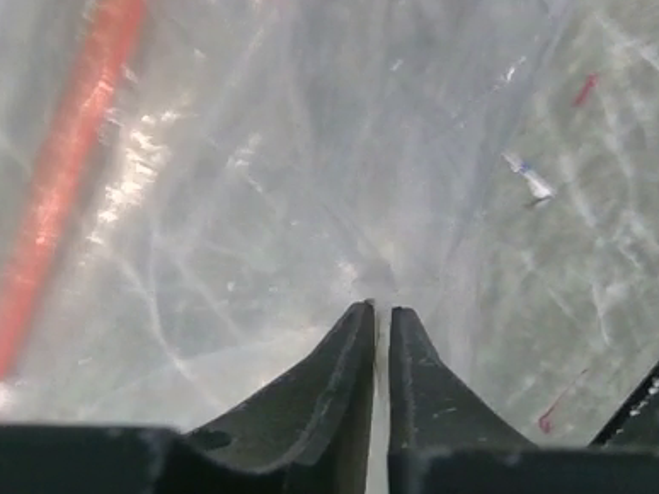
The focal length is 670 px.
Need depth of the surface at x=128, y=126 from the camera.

29 cm from the camera.

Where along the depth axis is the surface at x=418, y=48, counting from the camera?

The depth is 29 cm.

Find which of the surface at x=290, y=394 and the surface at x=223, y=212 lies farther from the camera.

The farther one is the surface at x=223, y=212.

